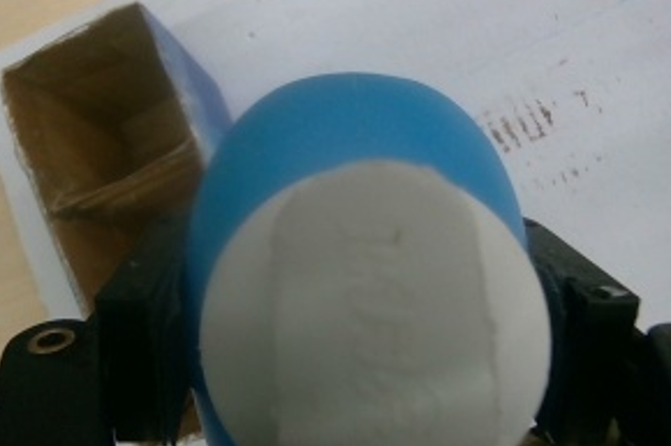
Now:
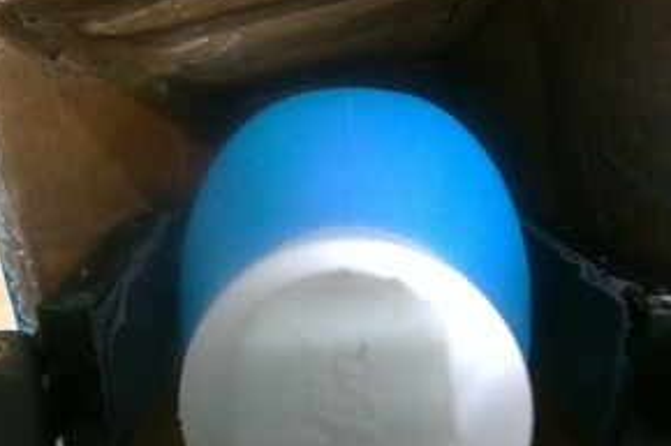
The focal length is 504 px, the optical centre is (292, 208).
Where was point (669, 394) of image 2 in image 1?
on the gripper
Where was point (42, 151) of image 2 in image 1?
[71, 246]
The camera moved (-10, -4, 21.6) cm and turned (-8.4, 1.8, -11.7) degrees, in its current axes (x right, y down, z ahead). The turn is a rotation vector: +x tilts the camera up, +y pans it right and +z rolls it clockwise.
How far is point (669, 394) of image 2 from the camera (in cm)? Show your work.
In image 1: it moves with the camera, so can't triangulate
Estimated depth ≈ 6.3 cm
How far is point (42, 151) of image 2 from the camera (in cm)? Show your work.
In image 1: (71, 246)
Lens distortion: small
Without the rotation = (71, 246) rotated by (8.4, -1.8, 11.7) degrees = (55, 124)
Disparity in y = 124 - 151 = -27 px
Pixels from centre = 124 - 208 = -84 px
Depth = (focal length × move down - pixels from centre × move ahead) / disparity = (504 × (-4) - (-84) × 21.6) / (-27) = (-2016 - (-1814.4)) / (-27) = -201.6 / (-27) = 7.5 cm
